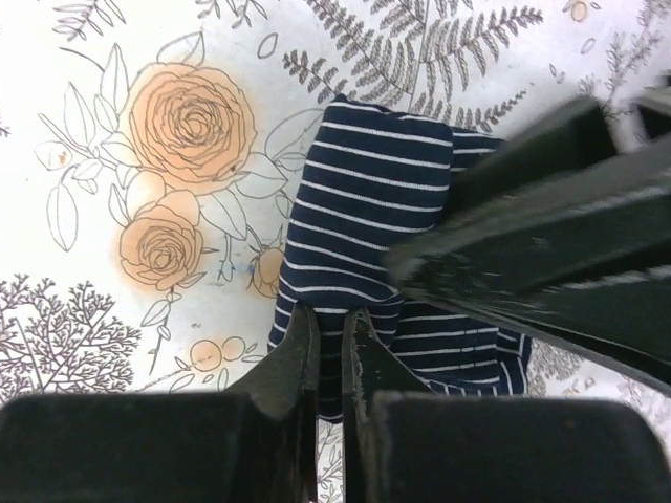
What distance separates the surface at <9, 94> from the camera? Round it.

about 0.13 m

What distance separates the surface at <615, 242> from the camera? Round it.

about 0.11 m

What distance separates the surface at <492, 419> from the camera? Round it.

about 0.03 m

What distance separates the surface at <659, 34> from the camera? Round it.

about 0.20 m

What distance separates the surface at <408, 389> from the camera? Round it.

about 0.08 m

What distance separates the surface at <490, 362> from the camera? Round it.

about 0.17 m

